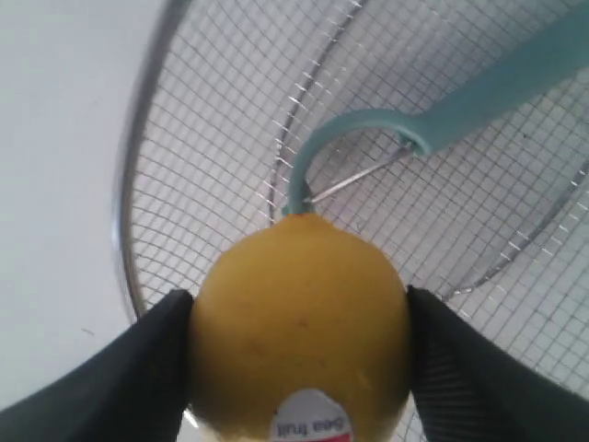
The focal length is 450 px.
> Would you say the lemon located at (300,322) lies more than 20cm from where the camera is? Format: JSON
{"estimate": false}
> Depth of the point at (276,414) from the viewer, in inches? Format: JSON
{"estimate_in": 3.3}
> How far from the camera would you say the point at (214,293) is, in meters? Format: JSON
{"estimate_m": 0.097}
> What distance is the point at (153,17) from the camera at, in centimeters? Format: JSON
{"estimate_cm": 20.8}
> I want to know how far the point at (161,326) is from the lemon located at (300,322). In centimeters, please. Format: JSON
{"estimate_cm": 3.0}
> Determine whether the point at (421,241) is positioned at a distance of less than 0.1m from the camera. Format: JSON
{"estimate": false}
